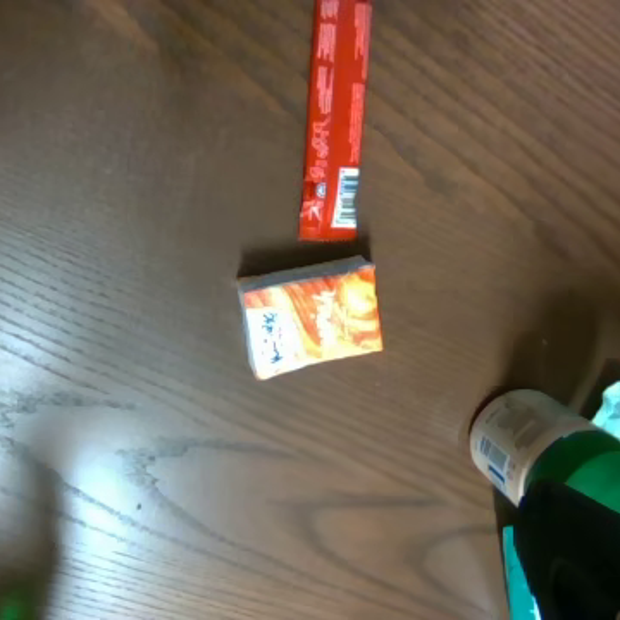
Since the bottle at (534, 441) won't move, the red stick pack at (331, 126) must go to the right in the image to meet it.
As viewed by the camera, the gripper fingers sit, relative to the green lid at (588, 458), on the left.
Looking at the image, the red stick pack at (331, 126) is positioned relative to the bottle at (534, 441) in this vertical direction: up.
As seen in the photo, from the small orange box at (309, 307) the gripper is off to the left.
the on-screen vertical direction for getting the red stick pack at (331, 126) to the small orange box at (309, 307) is down
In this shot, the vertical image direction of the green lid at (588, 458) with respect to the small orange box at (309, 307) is down.
